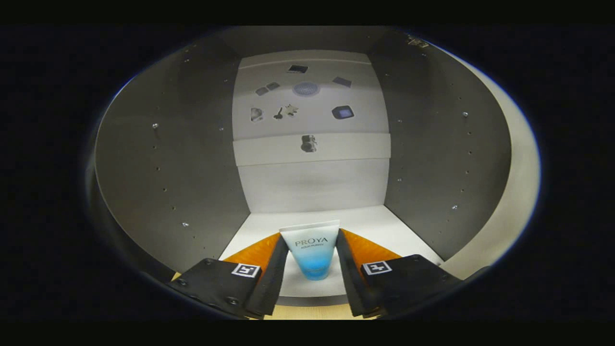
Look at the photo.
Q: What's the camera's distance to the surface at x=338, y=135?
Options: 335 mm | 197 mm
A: 335 mm
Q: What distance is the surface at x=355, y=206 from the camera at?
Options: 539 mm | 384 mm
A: 384 mm
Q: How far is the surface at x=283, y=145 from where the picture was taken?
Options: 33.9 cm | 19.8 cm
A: 33.9 cm
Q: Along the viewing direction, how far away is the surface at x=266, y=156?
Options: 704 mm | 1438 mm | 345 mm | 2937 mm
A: 345 mm
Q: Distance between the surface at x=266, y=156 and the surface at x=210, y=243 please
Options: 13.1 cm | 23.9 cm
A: 23.9 cm
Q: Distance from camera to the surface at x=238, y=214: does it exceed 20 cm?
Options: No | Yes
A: Yes
